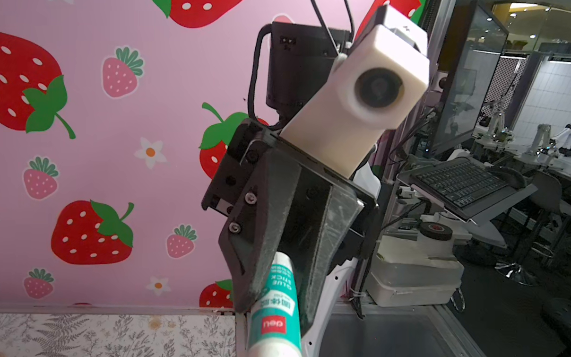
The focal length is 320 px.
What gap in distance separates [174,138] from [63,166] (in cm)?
22.9

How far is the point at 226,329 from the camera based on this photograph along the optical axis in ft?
2.32

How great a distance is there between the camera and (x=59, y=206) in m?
0.66

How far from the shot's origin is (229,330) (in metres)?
0.70

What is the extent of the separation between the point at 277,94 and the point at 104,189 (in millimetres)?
581

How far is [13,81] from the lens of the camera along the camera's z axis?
0.57 m

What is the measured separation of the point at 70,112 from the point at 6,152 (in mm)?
152

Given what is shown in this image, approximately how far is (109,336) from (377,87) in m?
0.74

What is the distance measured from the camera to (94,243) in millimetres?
701

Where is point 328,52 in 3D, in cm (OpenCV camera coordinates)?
(2.7, -7.4, 20.7)

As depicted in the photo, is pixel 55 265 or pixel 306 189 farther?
pixel 55 265

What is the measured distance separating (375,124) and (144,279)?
745 millimetres

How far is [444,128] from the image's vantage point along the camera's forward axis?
567mm

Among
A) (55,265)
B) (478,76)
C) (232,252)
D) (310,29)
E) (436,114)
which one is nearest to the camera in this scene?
(232,252)

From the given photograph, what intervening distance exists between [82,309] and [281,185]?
0.75 m

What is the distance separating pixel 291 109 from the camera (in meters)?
0.22

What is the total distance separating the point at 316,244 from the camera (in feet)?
0.52

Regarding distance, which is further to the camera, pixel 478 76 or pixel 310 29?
pixel 478 76

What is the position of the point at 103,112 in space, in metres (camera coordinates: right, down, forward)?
(-0.350, -0.116, 0.609)

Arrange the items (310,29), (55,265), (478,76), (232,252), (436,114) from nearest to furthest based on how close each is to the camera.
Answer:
(232,252)
(310,29)
(436,114)
(478,76)
(55,265)

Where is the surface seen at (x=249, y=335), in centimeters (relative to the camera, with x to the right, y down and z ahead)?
(-1.2, 4.9, 10.1)

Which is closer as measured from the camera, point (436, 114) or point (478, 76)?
point (436, 114)

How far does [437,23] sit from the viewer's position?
0.63 meters
